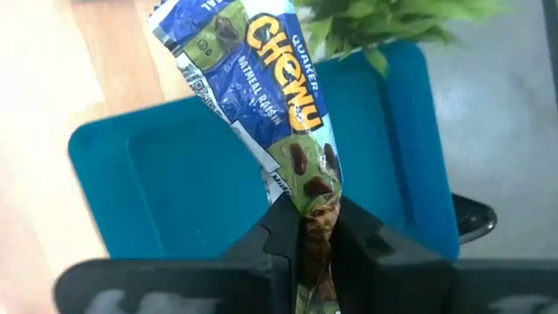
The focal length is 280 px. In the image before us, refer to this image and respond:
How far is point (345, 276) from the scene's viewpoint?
7.5 centimetres

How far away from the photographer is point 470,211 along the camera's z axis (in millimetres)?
260

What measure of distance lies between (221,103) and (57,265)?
10.68 inches

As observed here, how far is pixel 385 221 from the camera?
28.3 centimetres

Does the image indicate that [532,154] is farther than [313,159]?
Yes

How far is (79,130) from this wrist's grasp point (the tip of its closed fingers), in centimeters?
15.6

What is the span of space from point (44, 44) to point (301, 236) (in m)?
0.273

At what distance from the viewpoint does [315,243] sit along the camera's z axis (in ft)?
0.278

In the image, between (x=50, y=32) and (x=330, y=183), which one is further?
(x=50, y=32)

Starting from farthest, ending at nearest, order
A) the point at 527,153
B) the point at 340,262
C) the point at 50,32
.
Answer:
1. the point at 527,153
2. the point at 50,32
3. the point at 340,262

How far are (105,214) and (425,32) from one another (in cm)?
23.8

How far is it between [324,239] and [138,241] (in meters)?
0.194

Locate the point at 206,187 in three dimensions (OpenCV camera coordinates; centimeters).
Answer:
(-6.6, 3.0, 25.7)

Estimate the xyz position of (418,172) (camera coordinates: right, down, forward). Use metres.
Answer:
(0.124, 0.015, 0.245)

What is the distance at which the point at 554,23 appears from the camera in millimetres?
850

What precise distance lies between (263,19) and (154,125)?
18.4 cm

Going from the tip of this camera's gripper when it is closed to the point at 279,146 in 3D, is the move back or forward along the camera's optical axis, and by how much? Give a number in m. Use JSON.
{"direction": "back", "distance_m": 0.029}

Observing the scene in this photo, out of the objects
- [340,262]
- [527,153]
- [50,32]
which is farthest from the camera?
[527,153]

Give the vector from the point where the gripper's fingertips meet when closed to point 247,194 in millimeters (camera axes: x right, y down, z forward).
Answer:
(-39, 18, 154)

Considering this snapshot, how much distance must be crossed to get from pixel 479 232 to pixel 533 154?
36.48 inches

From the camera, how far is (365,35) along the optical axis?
0.533 feet

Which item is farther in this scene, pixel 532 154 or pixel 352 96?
pixel 532 154

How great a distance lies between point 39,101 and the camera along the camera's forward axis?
0.762ft

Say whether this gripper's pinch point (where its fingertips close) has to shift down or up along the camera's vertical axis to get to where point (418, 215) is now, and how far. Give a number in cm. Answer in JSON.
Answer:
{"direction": "down", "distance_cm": 3.9}

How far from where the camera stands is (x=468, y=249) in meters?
0.899

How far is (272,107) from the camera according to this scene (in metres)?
0.078

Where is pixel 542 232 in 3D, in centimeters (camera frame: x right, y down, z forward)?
(90.8, 26.5, 95.3)
